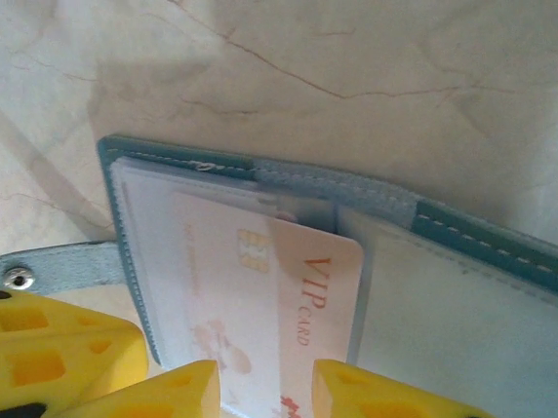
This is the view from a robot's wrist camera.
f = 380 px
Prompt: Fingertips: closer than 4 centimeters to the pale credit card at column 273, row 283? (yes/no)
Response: Yes.

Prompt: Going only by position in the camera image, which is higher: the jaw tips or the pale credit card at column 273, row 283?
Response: The pale credit card at column 273, row 283.

